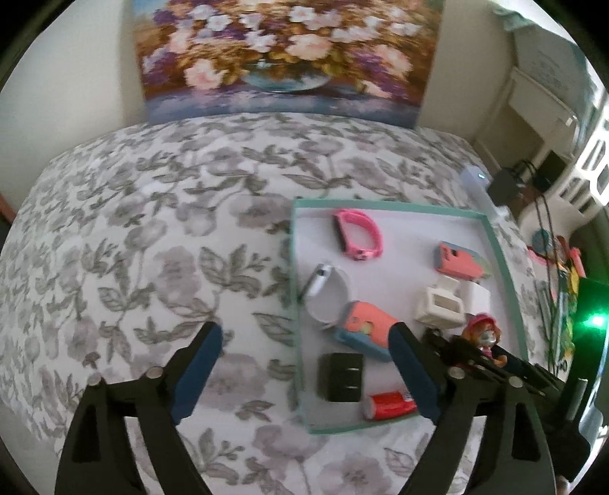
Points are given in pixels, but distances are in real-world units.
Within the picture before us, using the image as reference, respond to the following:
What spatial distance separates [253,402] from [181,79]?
547 millimetres

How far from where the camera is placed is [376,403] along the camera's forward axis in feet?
0.546

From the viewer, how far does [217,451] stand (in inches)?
6.08

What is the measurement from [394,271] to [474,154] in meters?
0.453

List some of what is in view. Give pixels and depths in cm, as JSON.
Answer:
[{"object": "soft floral bedspread", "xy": [152, 228], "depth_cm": 25.9}, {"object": "matte black plug", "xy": [341, 377], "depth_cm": 15.1}, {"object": "glossy red tube", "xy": [388, 406], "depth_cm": 16.5}]

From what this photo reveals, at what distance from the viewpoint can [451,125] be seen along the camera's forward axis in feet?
1.493

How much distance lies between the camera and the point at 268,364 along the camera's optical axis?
201 mm

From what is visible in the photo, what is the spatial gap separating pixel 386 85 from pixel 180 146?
40.7 centimetres

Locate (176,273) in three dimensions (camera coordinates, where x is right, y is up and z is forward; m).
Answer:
(-0.143, -0.013, 0.235)

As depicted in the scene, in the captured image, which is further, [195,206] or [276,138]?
[276,138]

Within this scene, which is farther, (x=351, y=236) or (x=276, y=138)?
(x=276, y=138)

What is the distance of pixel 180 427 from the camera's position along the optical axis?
0.526 ft

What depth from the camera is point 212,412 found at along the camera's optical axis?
0.174 metres

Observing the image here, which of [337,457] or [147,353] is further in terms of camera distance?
[147,353]

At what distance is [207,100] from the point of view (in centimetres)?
36.2

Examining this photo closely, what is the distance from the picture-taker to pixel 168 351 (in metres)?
0.195

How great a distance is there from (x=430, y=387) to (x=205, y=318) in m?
0.208

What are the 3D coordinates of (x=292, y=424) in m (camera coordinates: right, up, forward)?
(-0.010, -0.148, 0.176)
